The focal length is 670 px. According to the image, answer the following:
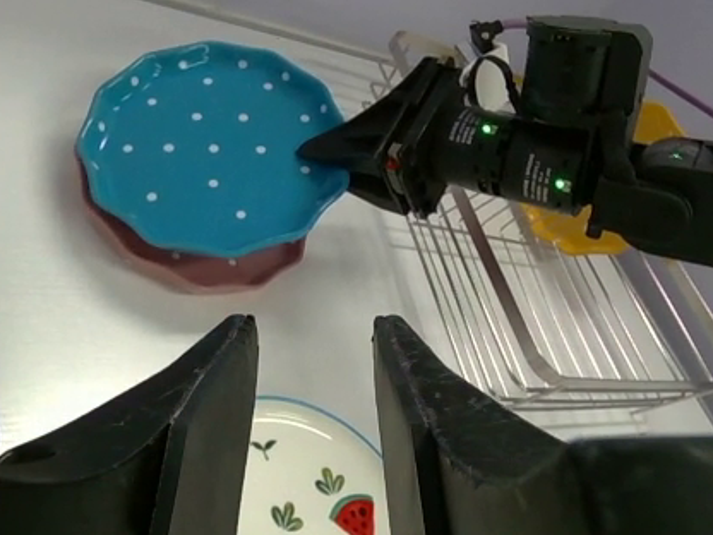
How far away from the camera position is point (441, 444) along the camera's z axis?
76mm

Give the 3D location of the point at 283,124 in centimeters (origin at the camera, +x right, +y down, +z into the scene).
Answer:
(-5.6, -11.0, 51.1)

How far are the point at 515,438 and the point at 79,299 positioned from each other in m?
0.408

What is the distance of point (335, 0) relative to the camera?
0.812 meters

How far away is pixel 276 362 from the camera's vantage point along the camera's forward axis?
1.624 feet

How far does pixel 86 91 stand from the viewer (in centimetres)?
54.8

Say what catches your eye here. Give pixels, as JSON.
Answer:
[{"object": "wire rack", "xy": [592, 330]}]

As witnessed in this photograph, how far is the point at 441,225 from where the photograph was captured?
2.350ft

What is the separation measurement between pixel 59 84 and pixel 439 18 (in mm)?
534

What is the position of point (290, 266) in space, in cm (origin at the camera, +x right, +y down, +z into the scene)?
(-5.3, -0.1, 54.1)

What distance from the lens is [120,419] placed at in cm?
8.7

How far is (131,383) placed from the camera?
421 mm

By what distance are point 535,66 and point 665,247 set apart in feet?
0.431

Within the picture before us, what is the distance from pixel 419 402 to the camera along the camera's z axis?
0.306 feet

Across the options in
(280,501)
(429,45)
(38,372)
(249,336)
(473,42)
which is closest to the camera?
(249,336)

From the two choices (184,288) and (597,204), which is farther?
(184,288)

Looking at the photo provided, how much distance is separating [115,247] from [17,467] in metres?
0.431

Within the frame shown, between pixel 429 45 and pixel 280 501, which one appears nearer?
pixel 280 501
